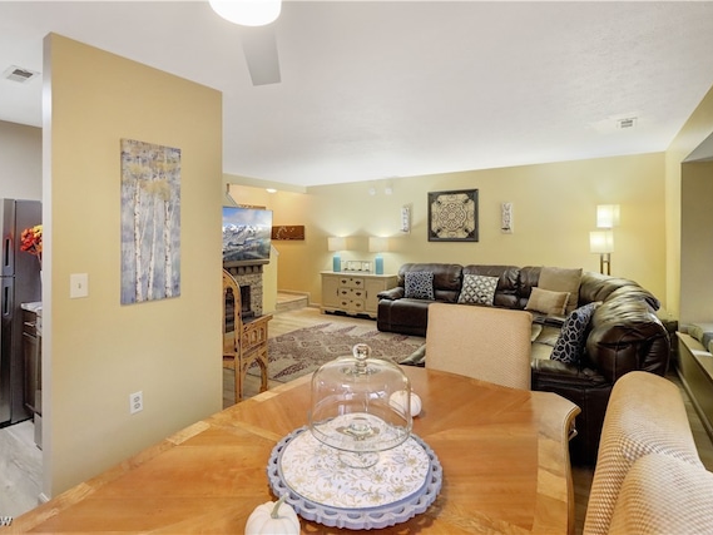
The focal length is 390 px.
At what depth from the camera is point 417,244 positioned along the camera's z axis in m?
6.47

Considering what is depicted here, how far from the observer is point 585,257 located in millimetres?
5149

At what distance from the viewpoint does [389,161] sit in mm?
5119

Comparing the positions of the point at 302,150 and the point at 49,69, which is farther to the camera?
the point at 302,150

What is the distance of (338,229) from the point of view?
7293 millimetres

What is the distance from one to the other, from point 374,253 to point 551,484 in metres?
6.09

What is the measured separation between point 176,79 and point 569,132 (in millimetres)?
3448

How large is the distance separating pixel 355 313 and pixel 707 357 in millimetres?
4494

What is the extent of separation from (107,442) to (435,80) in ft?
9.53

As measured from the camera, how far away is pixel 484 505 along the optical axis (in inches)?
34.3

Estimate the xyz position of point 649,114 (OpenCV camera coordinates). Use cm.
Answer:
(239, -125, 327)

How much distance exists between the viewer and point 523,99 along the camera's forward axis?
2.91 metres

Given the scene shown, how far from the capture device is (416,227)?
21.2 ft

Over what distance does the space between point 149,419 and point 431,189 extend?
16.8 feet

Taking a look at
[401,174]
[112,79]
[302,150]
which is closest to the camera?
[112,79]

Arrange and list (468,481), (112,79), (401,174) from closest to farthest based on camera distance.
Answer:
(468,481) < (112,79) < (401,174)

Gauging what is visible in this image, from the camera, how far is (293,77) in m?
2.46

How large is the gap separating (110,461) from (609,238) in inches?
203

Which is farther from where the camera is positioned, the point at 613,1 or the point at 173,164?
the point at 173,164

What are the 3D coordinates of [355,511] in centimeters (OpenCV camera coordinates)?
(0, 51, 81)

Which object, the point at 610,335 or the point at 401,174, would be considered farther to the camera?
the point at 401,174

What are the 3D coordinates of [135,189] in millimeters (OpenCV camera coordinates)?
(-1255, -442, 2174)

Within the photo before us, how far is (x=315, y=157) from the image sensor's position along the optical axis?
488 centimetres
